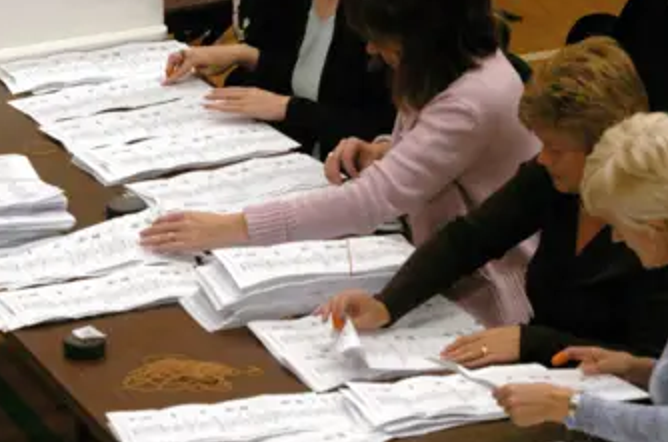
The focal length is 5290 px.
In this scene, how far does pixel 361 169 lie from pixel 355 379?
1.62 meters

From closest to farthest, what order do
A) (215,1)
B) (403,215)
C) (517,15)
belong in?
(403,215)
(215,1)
(517,15)

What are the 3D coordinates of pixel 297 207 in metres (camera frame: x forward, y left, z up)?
(10.41, 0.07, 0.03)

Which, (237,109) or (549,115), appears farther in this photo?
(237,109)

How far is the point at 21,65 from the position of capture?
12.5 m

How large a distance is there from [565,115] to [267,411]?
81cm

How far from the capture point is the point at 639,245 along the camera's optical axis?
8.63 m

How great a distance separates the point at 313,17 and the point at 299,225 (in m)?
1.65

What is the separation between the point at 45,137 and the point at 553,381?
2.80 meters

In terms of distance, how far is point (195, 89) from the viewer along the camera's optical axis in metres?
12.1

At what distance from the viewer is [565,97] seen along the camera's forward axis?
30.9ft

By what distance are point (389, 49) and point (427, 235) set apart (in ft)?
1.63

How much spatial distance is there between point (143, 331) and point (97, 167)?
1.46 meters

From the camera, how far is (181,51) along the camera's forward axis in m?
12.2

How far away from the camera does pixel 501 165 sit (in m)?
10.6

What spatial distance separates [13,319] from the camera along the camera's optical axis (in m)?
9.83

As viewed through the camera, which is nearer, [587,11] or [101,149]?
[101,149]

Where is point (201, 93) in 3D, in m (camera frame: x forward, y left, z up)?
(11.98, 0.30, 0.29)

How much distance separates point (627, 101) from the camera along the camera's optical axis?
949cm

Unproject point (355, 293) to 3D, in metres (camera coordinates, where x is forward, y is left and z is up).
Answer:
(9.76, -0.04, -0.13)

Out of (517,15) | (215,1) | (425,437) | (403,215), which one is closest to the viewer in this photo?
(425,437)

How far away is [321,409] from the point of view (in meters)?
9.10

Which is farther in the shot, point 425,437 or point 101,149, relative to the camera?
point 101,149
